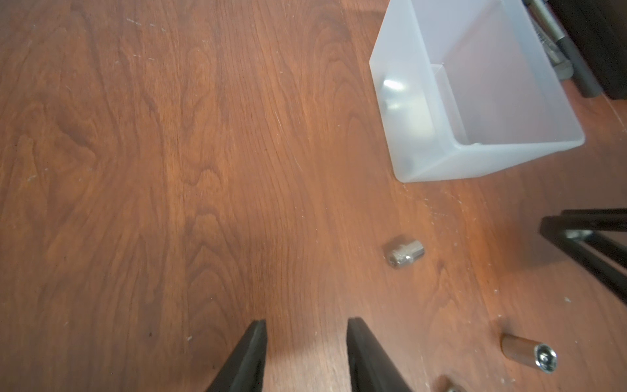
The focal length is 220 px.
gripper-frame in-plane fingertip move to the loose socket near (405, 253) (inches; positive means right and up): 3.0, -0.9
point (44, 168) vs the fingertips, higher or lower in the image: higher
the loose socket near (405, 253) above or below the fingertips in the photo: above
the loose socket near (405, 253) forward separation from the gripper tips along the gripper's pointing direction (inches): 2.8
